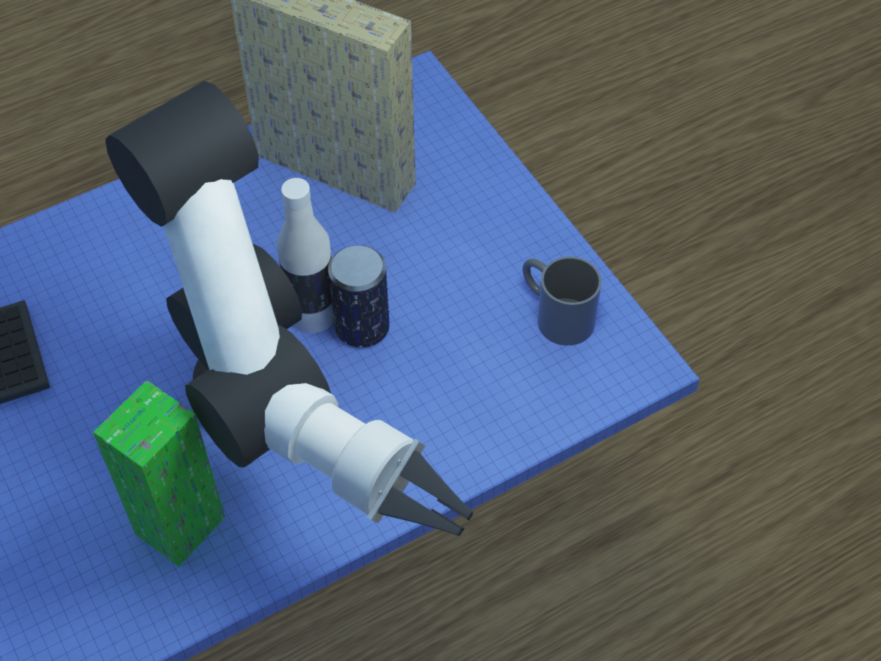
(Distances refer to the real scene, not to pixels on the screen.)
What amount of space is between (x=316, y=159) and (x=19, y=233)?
1.274 ft

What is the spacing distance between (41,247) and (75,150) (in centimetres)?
129.6

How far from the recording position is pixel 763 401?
260.1 cm

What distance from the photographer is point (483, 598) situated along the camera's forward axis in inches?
93.58

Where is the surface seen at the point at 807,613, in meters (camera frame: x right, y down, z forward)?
(0.628, 0.483, 2.358)

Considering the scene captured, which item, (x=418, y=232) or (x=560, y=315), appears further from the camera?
(x=418, y=232)

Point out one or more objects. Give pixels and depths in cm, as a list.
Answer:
- box (161, 471): 134.4 cm
- can (359, 296): 155.9 cm

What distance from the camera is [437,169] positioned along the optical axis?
1810 millimetres

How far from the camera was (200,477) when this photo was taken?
1420 mm

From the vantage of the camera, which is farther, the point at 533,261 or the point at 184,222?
the point at 533,261

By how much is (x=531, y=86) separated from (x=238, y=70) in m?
0.66

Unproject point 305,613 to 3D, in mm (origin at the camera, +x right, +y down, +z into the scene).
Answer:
(-232, 484, 2362)

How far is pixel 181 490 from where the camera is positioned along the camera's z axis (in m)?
1.40

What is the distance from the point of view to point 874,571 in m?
2.40

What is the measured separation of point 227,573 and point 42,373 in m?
0.34

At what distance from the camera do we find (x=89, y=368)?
1.64 metres

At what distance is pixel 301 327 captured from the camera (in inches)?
65.17
